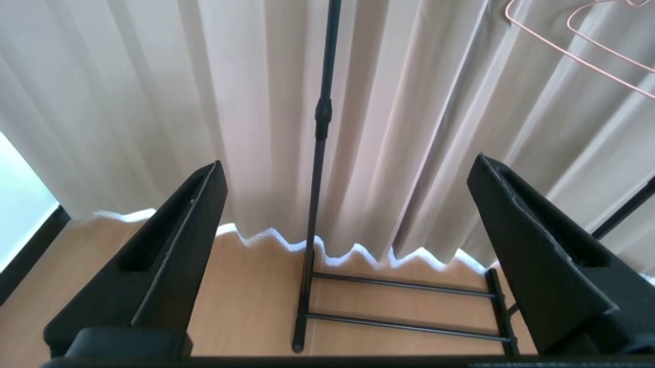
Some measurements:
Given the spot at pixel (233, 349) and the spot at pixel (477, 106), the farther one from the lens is the spot at pixel (233, 349).
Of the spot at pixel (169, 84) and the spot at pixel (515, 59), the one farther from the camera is the spot at pixel (169, 84).
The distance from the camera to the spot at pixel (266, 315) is 120.8 centimetres.
